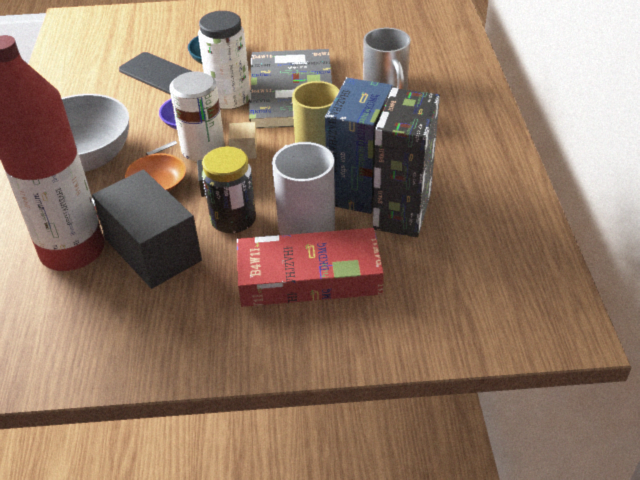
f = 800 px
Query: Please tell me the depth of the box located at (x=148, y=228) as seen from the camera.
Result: It's roughly 977 mm from the lens.
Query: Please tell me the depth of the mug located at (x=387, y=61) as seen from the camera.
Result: It's roughly 1246 mm from the lens.
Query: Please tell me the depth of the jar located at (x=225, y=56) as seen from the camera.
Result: It's roughly 1218 mm from the lens.
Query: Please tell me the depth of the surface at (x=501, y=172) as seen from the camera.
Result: It's roughly 1161 mm from the lens.
